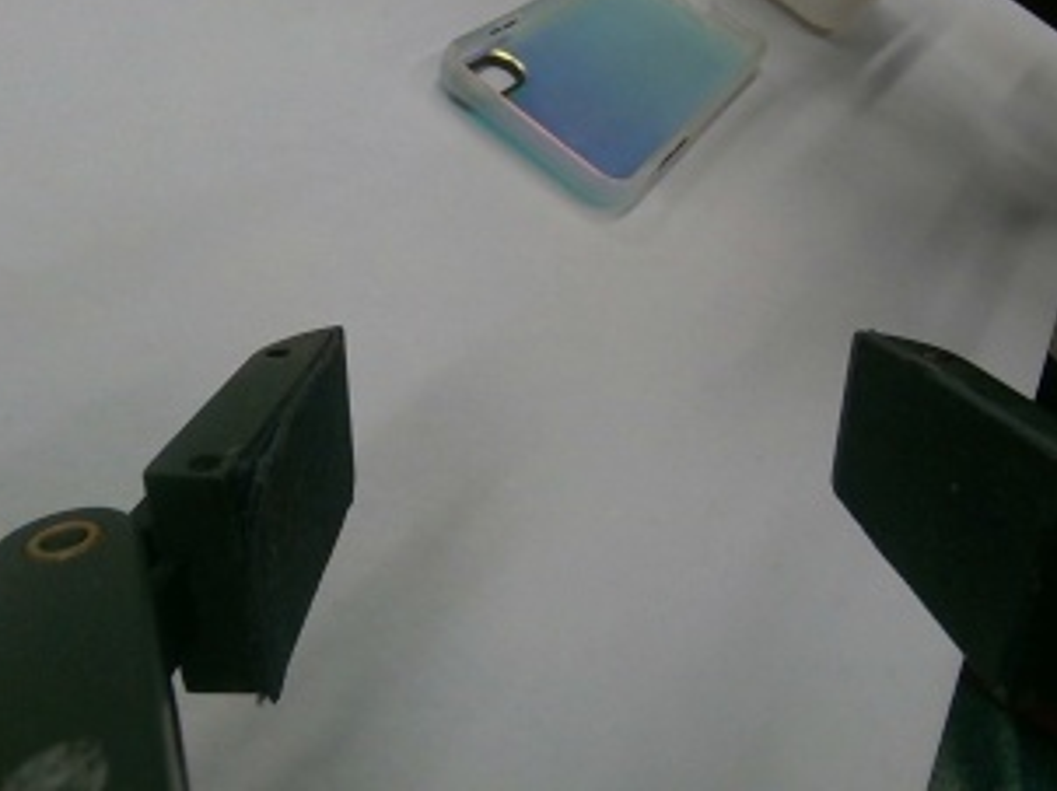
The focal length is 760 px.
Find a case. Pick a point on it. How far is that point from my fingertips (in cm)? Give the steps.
Where the fingertips would meet: at (586, 384), depth ≈ 11.2 cm
Case: at (607, 71), depth ≈ 27.8 cm
Ahead = object depth - fingertip depth = 27.8 - 11.2 = 16.6 cm
Right of the fingertips ≈ 2.3 cm
Down from the fingertips ≈ -11.2 cm
Straight-line distance = √(ahead² + right² + down²) = √(16.6² + 2.3² + (-11.2)²) = 20.2 cm
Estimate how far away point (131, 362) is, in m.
0.159
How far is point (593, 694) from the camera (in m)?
0.154
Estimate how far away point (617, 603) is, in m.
0.167
